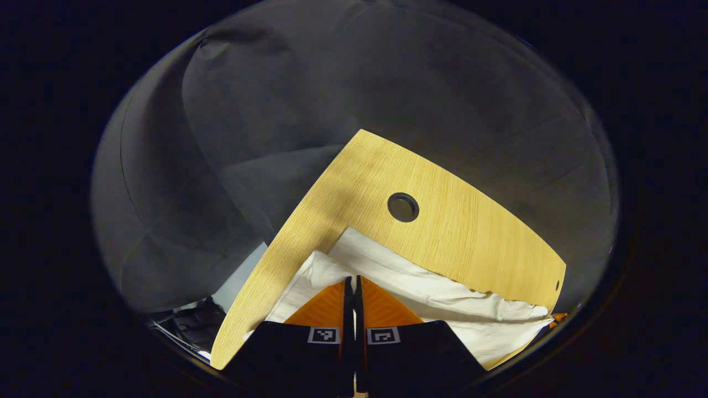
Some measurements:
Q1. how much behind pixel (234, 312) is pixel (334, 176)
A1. Just about 135mm.

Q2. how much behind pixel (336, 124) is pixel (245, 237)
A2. Just about 257mm.

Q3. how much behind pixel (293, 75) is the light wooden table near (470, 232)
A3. Just about 81mm.

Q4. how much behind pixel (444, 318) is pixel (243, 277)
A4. Just about 519mm.

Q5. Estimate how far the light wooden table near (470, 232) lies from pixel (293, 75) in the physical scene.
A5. The distance is about 435mm.

